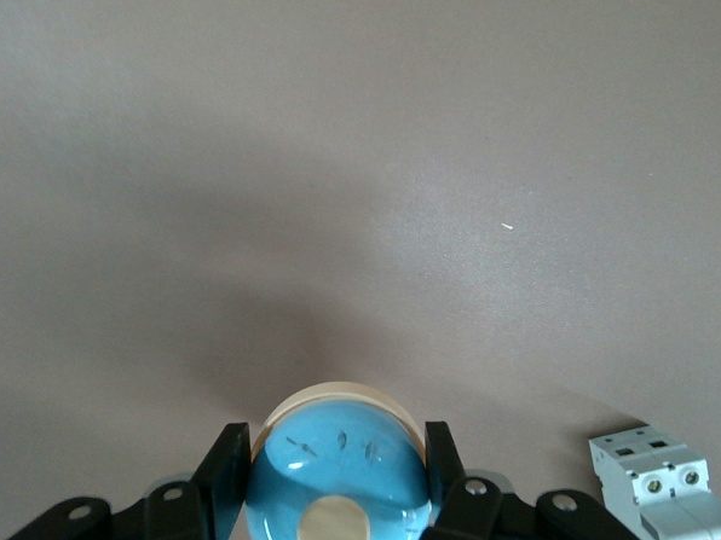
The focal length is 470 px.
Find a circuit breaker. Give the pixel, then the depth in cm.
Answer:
(665, 495), 21.3 cm

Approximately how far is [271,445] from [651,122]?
24.2 centimetres

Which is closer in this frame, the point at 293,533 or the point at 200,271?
the point at 293,533

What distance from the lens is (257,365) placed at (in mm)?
251

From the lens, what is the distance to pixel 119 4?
0.235 meters

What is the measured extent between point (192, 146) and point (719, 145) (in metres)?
0.274

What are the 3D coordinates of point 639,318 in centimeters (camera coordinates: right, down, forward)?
(15.1, 2.6, 24.9)

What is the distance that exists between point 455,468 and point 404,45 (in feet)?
0.663

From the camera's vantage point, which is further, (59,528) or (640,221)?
(640,221)

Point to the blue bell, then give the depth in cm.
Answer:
(336, 485), 13.0 cm

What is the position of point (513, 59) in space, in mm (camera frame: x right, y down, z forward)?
(78, -108, 238)

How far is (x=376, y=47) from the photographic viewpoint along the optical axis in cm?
23.7

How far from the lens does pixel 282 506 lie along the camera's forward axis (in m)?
0.132

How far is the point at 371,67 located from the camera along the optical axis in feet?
0.780

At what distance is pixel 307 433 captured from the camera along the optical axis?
0.139m

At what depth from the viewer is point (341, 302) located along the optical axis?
0.248 metres

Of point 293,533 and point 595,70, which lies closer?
point 293,533

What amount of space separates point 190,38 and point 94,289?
13.9cm

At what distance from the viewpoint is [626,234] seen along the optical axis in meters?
0.245
